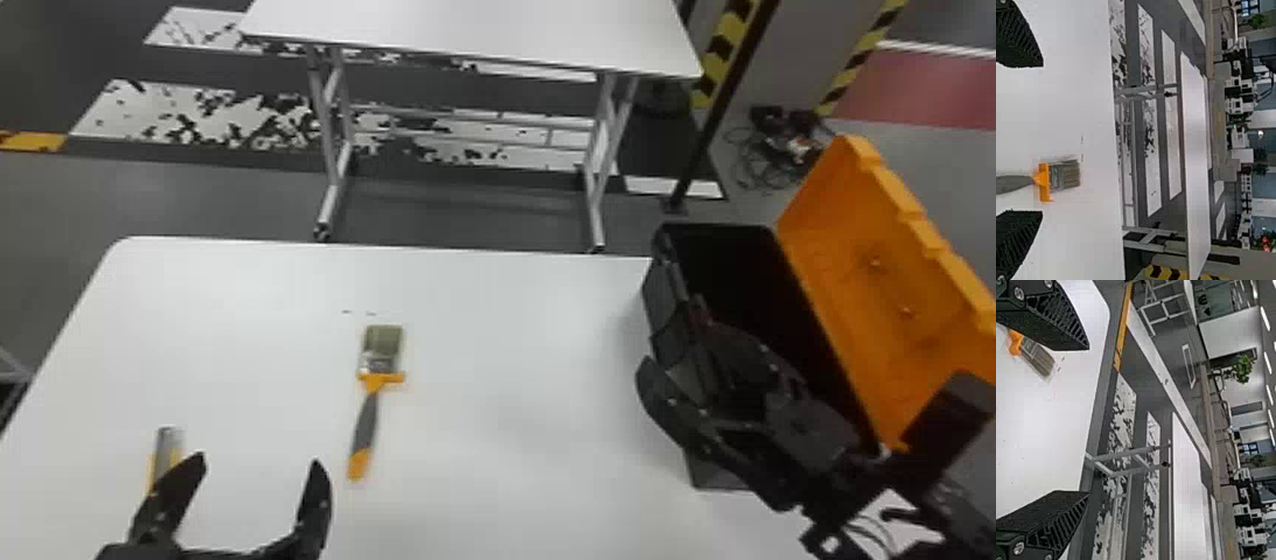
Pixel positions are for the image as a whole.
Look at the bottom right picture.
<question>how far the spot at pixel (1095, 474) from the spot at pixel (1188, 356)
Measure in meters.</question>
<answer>Close to 5.33 m.</answer>
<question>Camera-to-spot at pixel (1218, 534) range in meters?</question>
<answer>5.50 m or so.</answer>
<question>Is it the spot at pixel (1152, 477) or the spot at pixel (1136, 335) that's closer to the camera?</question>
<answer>The spot at pixel (1152, 477) is closer.</answer>
